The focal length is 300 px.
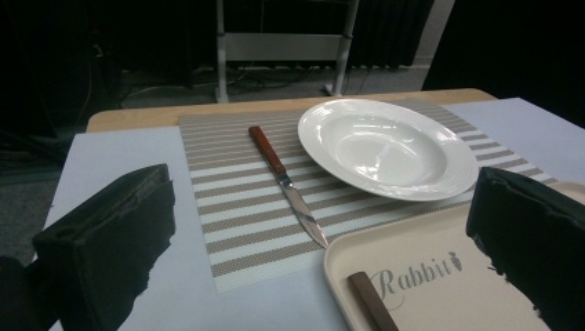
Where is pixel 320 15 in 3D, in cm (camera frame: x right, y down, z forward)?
(19.0, -102.1, 202.7)

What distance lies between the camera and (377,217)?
306mm

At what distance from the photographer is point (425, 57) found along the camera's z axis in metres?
2.703

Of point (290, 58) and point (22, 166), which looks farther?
point (290, 58)

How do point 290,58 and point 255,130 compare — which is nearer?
point 255,130

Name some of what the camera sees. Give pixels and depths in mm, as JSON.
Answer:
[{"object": "knife", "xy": [287, 182], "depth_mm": 326}, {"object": "plate", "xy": [385, 148], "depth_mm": 399}]

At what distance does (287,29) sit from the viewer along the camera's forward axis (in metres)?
1.981

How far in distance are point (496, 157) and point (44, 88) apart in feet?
4.735

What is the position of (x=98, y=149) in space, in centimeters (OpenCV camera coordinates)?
(-22.4, -1.9, 34.3)

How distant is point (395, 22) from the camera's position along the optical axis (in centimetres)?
233.7

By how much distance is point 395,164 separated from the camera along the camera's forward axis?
37.3 centimetres

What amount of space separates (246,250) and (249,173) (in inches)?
4.10

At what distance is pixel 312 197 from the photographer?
31.7 centimetres

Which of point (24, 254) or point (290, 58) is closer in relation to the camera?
point (24, 254)

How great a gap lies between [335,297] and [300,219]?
0.086m

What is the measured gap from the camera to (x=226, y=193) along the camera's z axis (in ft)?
1.012

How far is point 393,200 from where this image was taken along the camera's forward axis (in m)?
0.328

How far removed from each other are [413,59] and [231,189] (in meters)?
2.727
